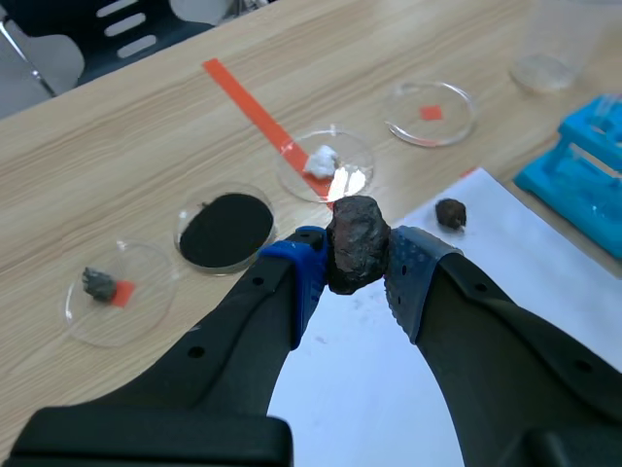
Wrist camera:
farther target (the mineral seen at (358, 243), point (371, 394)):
point (371, 394)
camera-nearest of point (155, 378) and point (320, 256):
point (155, 378)
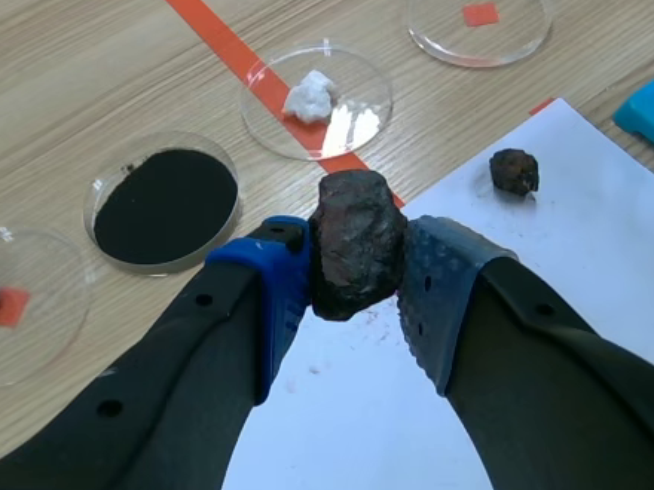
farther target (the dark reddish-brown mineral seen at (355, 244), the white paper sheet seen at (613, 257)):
white paper sheet
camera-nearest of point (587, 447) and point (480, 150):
point (587, 447)
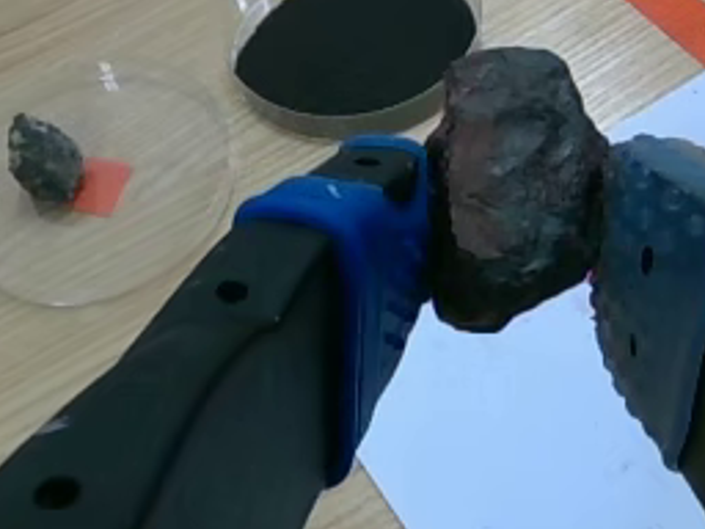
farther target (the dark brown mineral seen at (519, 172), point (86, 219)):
point (86, 219)
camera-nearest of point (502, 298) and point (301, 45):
point (502, 298)
